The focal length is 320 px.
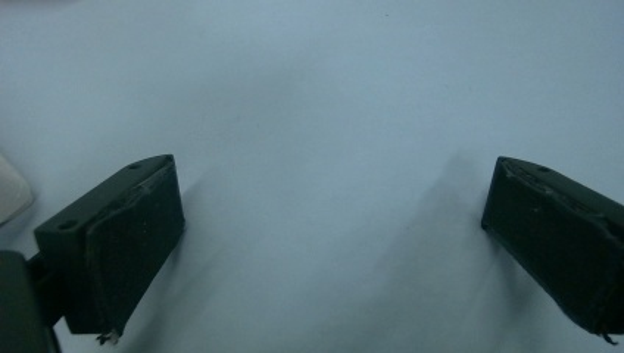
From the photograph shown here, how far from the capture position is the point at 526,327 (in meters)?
0.089

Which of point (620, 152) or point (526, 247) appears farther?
point (620, 152)

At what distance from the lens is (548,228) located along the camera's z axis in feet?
0.222

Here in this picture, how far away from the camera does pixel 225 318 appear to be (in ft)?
0.287

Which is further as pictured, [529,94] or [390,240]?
[529,94]

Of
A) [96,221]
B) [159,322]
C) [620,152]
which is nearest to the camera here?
[96,221]

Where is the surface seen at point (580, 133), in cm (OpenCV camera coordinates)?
(9.8, -1.6, 11.6)

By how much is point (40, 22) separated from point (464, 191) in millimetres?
175

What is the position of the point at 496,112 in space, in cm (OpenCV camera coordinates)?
(6.9, -2.4, 11.9)

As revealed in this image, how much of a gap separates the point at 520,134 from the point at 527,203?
0.177 feet

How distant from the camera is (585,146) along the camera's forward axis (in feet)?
0.374

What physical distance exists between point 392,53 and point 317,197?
2.73 inches

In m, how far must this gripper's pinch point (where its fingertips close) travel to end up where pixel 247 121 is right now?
0.039

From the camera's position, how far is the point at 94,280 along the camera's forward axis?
0.056 meters

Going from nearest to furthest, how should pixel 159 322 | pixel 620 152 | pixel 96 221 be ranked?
pixel 96 221 → pixel 159 322 → pixel 620 152

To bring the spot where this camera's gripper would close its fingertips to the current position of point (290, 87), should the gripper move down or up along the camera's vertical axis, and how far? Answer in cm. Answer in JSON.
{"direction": "up", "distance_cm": 3.5}

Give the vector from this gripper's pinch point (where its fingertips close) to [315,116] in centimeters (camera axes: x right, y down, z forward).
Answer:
(-0.9, -2.3, 0.3)

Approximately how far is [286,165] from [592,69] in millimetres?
131

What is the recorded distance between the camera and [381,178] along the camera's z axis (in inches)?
4.18

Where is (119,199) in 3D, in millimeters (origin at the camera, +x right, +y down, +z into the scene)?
(-39, 5, 64)

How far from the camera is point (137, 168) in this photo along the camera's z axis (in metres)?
0.077

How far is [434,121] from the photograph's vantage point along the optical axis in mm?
116

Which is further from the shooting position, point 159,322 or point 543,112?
point 543,112

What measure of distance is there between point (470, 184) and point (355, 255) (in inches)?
1.82

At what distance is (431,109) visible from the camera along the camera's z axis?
0.387ft

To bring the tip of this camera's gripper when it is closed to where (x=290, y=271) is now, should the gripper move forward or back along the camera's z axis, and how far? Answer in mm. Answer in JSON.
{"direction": "back", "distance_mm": 18}

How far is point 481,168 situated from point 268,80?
0.271ft
